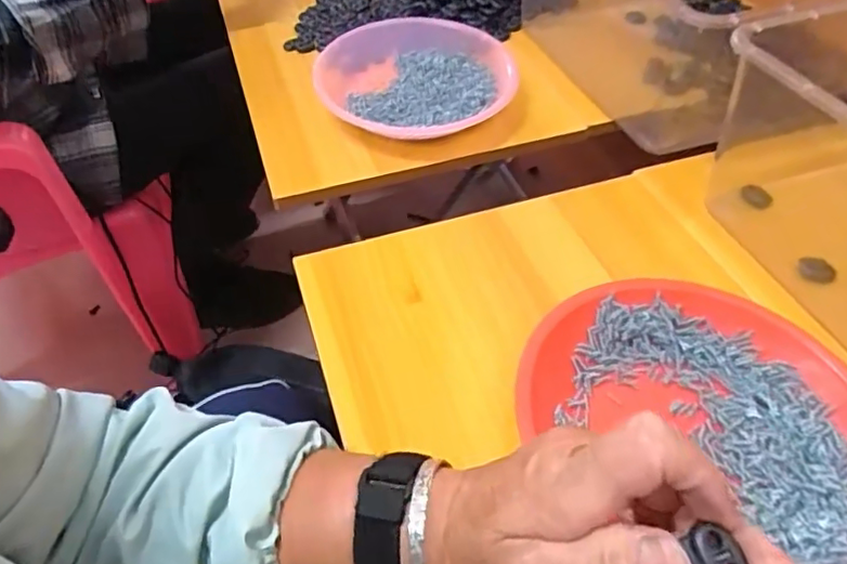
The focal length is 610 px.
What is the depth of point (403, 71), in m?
0.591
